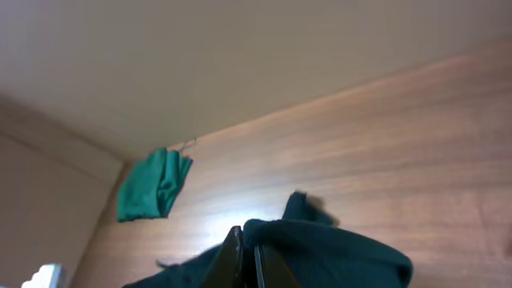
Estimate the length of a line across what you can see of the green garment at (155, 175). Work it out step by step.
Actual span ≈ 23.5 cm
Edge pixels: (135, 218), (168, 151)
Span in pixels = √((168 − 135)² + (218 − 151)²) = 75 px
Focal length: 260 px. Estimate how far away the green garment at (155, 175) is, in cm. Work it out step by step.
Depth = focal length × actual span / span in pixels = 260 × 23.5 / 75 = 81.5 cm
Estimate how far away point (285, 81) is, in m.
0.619
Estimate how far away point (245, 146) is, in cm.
71.7
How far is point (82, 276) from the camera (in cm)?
82.7
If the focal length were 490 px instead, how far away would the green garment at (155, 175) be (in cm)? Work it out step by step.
Depth = focal length × actual span / span in pixels = 490 × 23.5 / 75 = 153.5 cm
